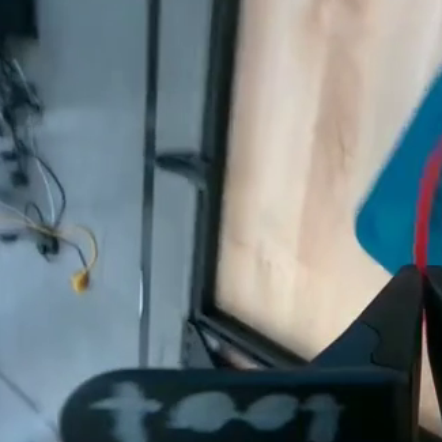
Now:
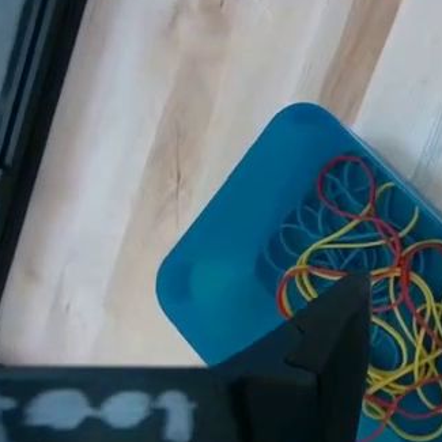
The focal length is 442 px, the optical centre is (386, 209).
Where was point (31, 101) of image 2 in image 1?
[216, 103]
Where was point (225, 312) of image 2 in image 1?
[407, 246]
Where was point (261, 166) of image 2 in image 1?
[427, 120]
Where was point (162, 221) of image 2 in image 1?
[334, 183]
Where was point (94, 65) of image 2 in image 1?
[257, 64]
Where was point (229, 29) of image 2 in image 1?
[365, 7]
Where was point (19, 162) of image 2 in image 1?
[215, 154]
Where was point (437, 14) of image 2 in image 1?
out of view
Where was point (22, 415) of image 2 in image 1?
on the gripper
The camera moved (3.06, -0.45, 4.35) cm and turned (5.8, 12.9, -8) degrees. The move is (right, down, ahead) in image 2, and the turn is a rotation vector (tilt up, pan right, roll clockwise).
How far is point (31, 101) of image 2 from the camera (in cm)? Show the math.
Same point in image 1: (216, 103)
Lens distortion: too large to triangulate
Depth ≈ 31.2 cm
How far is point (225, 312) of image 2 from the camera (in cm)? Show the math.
Same point in image 1: (407, 246)
Lens distortion: small
Without the rotation = (407, 246) rotated by (-5.8, -12.9, 8) degrees = (298, 288)
Parallax in x = 298 - 225 = 73 px
Pixels from centre = 298 - 386 = -88 px
Depth = (focal length × move right - pixels from centre × move ahead) / parallax = (442 × 3.06 - (-88) × 4.35) / 73 = (1352.52 - (-382.8)) / 73 = 1735.32 / 73 = 23.8 cm
